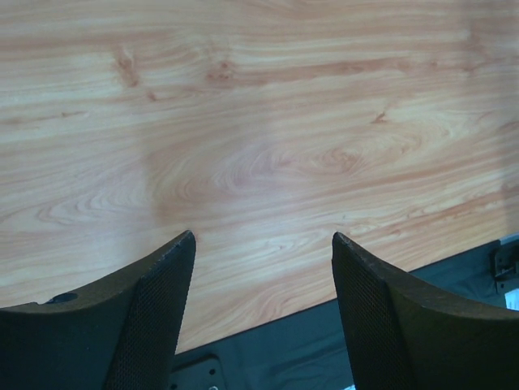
### How far do I shift left or right to line up with the black base rail at <199, 374>? [inches] Format: JSON Use signs: + is right.
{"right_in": -2.7}

